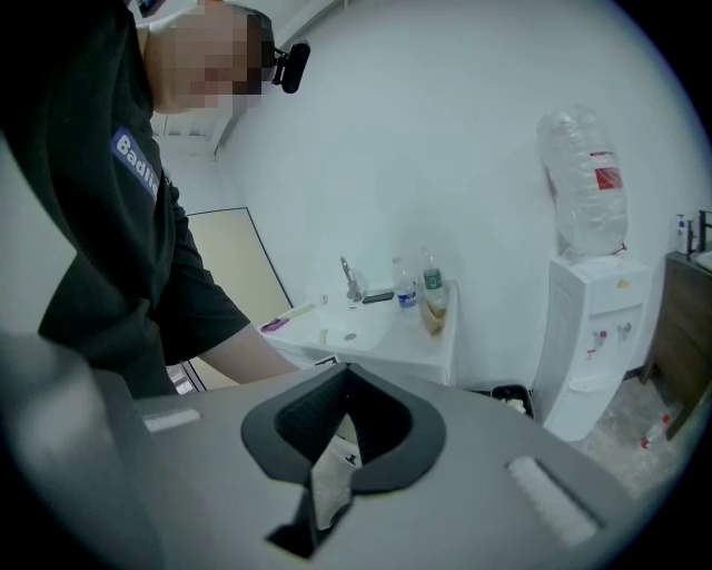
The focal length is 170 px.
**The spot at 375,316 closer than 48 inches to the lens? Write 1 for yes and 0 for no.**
1

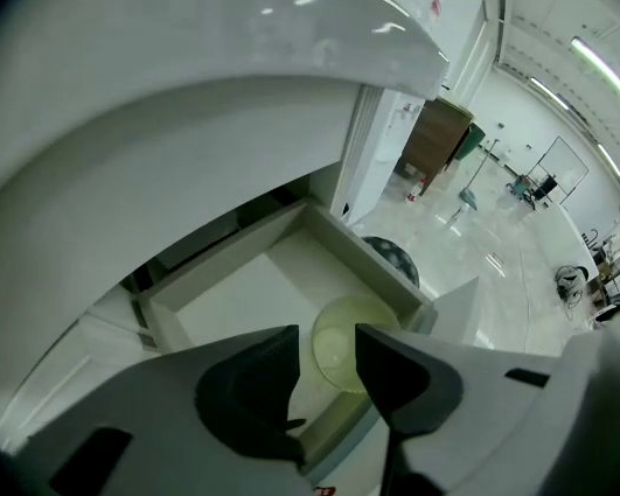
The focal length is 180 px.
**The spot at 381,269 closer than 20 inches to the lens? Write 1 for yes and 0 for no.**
1

